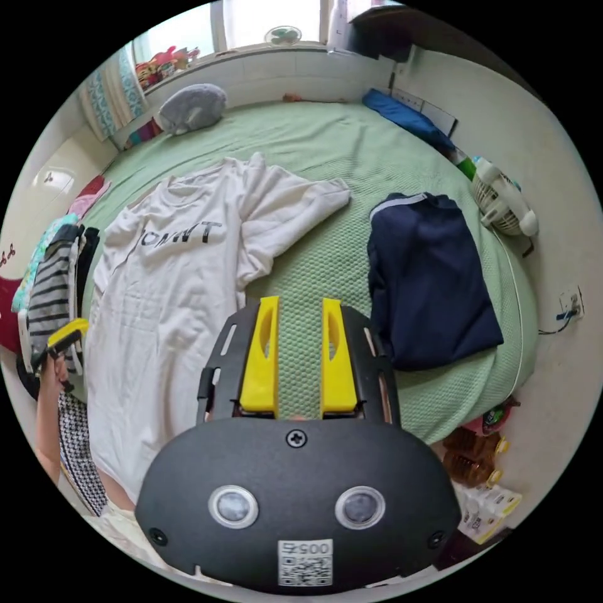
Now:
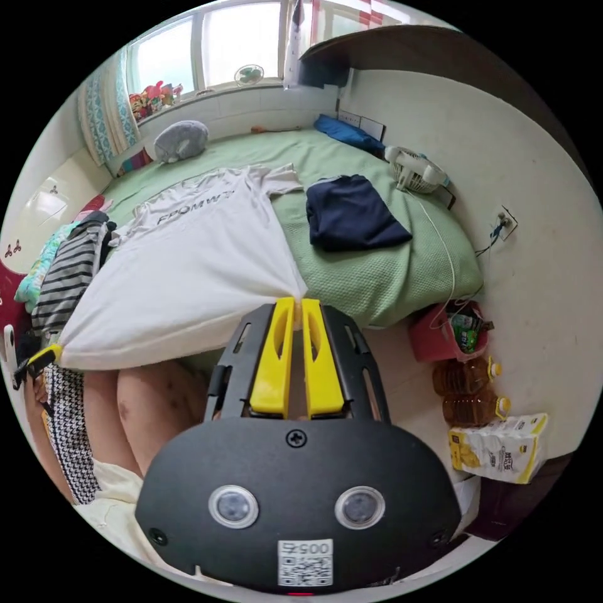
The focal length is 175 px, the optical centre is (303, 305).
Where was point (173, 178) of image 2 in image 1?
[173, 158]
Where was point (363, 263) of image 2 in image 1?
[435, 388]
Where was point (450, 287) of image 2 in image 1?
[505, 394]
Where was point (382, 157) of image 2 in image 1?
[453, 160]
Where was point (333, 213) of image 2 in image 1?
[418, 285]
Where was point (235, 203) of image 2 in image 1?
[241, 226]
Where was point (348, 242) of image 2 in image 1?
[431, 361]
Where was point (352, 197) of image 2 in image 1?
[443, 248]
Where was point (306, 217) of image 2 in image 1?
[367, 278]
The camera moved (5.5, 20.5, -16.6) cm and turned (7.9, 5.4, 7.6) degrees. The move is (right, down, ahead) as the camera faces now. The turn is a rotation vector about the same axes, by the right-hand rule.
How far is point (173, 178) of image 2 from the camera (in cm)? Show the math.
In image 1: (173, 158)
Lens distortion: too large to triangulate
Depth by eye ≈ 58.7 cm
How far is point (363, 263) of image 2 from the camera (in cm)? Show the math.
In image 1: (435, 388)
Lens distortion: too large to triangulate
Depth by eye ≈ 35.3 cm
